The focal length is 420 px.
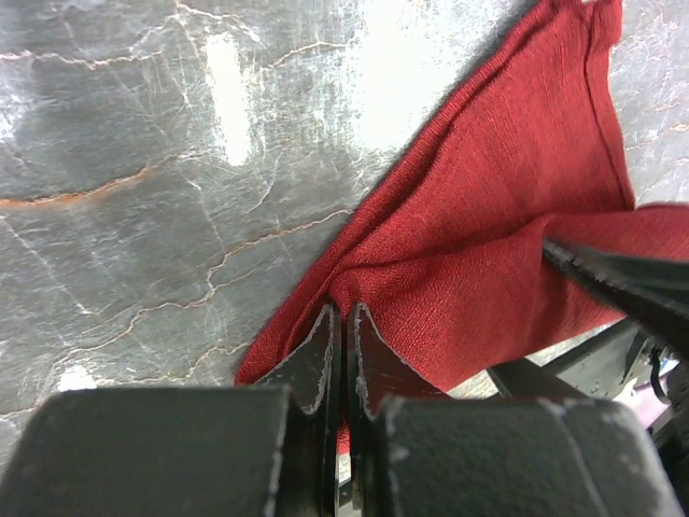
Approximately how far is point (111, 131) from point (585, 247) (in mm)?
186

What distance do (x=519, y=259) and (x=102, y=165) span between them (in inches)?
6.14

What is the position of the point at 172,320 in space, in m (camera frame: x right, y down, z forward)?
(-0.053, 0.018, 0.126)

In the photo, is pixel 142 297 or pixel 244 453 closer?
pixel 244 453

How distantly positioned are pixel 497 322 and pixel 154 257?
0.443ft

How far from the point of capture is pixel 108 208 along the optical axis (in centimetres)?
10.2

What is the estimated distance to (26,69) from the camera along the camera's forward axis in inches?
3.26

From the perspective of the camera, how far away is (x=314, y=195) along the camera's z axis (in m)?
0.133

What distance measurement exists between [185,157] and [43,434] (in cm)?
8.7

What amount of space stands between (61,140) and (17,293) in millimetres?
39

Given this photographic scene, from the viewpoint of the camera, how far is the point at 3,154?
0.285 ft

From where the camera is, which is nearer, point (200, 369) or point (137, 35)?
point (137, 35)

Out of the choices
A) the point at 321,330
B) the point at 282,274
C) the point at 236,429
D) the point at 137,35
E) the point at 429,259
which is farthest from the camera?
the point at 429,259

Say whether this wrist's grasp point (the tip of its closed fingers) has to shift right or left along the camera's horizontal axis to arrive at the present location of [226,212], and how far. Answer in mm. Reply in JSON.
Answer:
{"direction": "left", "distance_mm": 34}

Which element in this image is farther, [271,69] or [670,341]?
[670,341]

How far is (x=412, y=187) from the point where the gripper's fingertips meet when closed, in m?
0.051

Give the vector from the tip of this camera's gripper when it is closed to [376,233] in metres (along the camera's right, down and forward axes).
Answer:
(0.011, -0.028, 0.001)

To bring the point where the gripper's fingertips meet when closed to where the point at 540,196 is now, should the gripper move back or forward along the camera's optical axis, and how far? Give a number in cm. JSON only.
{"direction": "forward", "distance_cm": 4.6}

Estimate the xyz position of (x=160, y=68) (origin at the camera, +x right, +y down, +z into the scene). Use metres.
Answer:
(-0.043, -0.043, 0.095)

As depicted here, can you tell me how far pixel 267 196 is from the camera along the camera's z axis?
4.89 inches

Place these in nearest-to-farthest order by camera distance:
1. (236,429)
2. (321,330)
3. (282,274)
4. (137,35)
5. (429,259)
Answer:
1. (236,429)
2. (137,35)
3. (321,330)
4. (282,274)
5. (429,259)

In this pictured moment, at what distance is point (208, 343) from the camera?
0.137m

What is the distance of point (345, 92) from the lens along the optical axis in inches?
4.80

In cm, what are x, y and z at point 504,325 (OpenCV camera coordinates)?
(6.6, 2.8, 18.1)

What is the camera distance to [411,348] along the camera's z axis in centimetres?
15.8

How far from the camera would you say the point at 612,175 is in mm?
220

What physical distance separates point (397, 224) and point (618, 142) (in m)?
0.138
